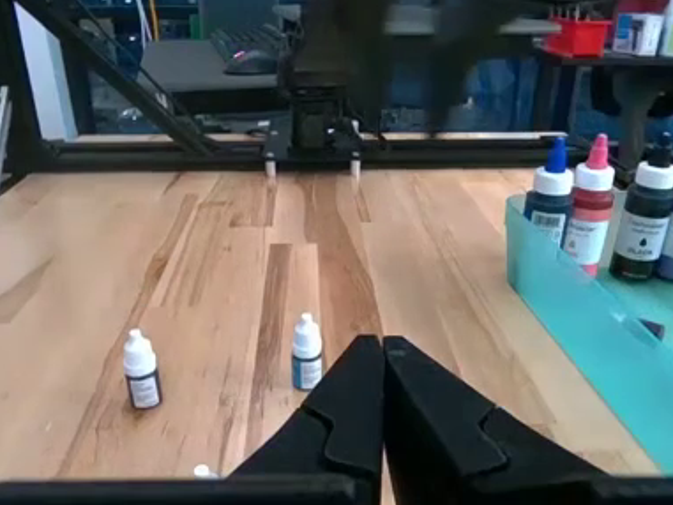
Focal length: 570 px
<question>From this vantage point, how far off is the teal tray located at (587, 293)? Answer in a sentence.</question>
<answer>Along the camera's viewing axis, the teal tray located at (587, 293) is 0.353 m out.</answer>
<question>What is the Euclidean distance between the bottles located at (308, 352) and the teal tray located at (587, 293)? Answer in a sentence.</question>
<answer>In the real scene, the bottles located at (308, 352) and the teal tray located at (587, 293) are separated by 0.174 m, point to point.</answer>
<question>Is the surface at (343, 255) more remote from the camera than the bottles located at (308, 352)? Yes or no?</question>
<answer>Yes</answer>
<question>What is the depth value of the surface at (446, 417)? Answer in a sentence.</question>
<answer>Relative to the camera, the surface at (446, 417) sits at a depth of 0.071 m.</answer>
<question>depth from camera for the surface at (308, 299)
Answer in a sentence.</question>
<answer>Relative to the camera, the surface at (308, 299) sits at a depth of 0.450 m.</answer>
